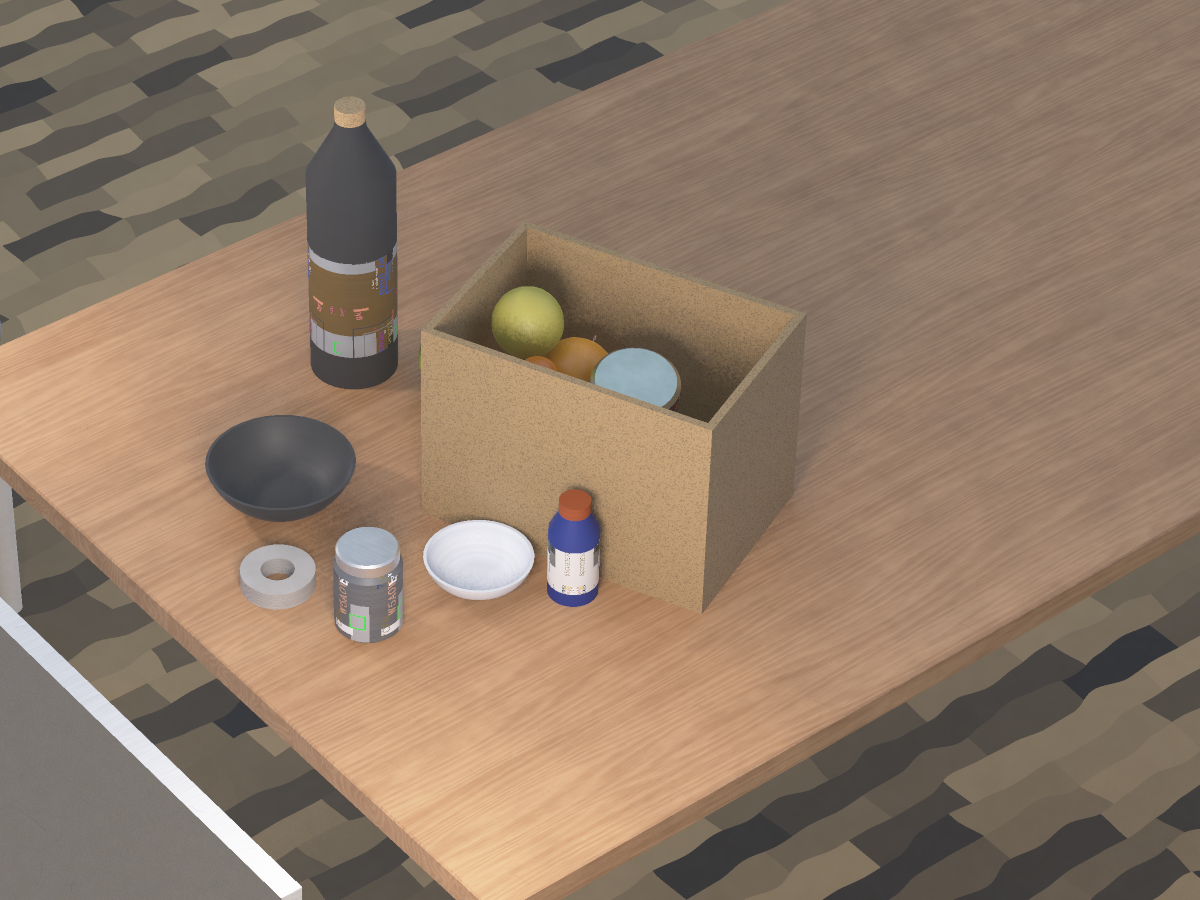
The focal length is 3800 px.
The depth of pixel (x=1064, y=247) is 401 centimetres.
From where the picture was taken, the jar at (x=368, y=585) is about 345 centimetres away.
The bowl at (x=280, y=466) sits 369 centimetres from the camera.
The image puts pixel (x=148, y=458) at a depth of 370 centimetres.
